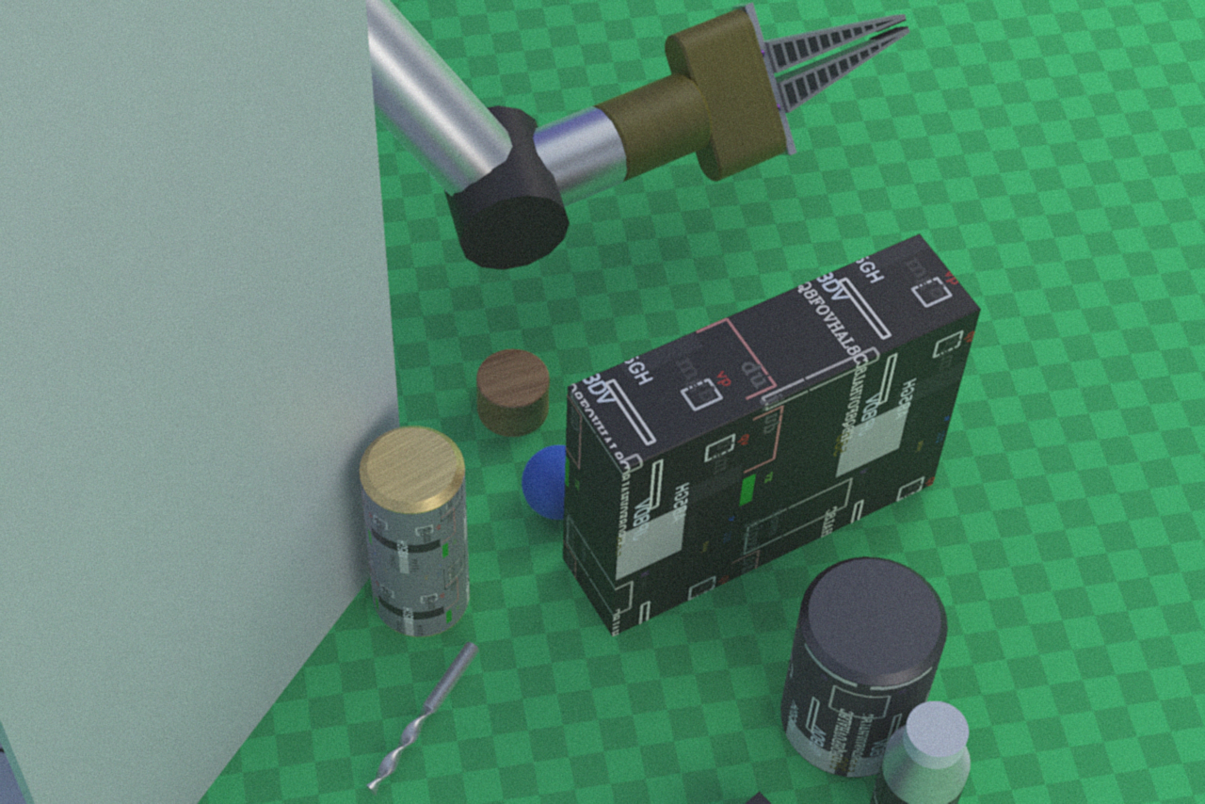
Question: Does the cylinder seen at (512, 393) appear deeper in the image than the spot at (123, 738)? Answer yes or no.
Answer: Yes

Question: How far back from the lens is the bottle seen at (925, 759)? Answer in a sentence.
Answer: The bottle seen at (925, 759) appears at a camera distance of 107.7 cm.

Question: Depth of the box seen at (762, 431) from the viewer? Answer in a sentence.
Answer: From the viewpoint of this photo, the box seen at (762, 431) is 113.4 cm away.

